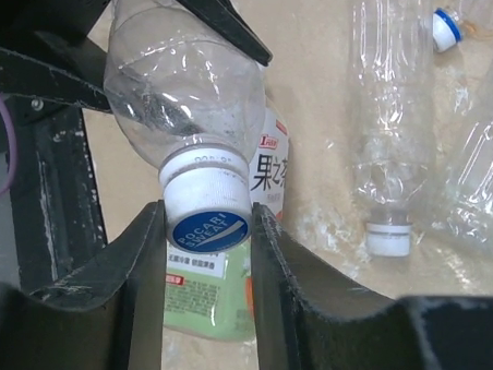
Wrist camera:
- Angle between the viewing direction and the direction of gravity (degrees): 20
